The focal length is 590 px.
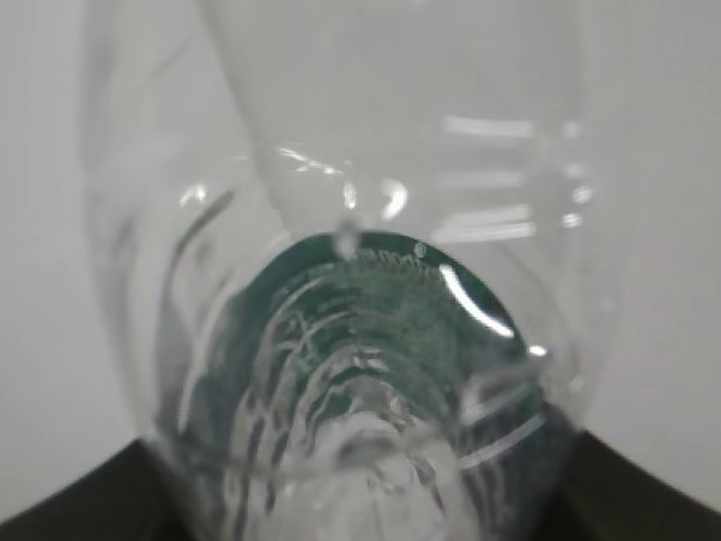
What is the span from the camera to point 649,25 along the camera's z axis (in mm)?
364

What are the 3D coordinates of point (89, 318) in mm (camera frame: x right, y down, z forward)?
(-141, 25, 309)

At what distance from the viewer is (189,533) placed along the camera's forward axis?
79 mm

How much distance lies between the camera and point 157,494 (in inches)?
2.83

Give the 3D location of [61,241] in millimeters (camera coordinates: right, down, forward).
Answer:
(-153, -15, 304)

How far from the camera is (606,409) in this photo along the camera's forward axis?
1.386 feet

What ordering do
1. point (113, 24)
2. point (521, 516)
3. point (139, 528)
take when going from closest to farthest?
point (139, 528) → point (521, 516) → point (113, 24)

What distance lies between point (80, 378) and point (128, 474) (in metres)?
0.248

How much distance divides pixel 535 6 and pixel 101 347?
328mm

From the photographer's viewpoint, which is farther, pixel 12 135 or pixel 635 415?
pixel 635 415

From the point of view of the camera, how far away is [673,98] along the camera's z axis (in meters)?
0.368

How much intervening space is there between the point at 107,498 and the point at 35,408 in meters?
0.235

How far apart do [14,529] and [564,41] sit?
15.06 inches

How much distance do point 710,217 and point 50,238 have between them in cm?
39.1

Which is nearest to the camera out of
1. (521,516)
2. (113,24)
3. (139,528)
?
(139,528)

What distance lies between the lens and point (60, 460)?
278mm

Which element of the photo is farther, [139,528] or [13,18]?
[13,18]

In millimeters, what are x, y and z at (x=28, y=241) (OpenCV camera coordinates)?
(-160, -14, 287)

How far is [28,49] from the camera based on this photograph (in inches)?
12.23

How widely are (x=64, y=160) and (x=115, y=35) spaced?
0.280ft

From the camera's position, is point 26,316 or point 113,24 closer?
point 26,316

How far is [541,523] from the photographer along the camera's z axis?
8.0 cm

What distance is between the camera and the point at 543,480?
0.270 feet
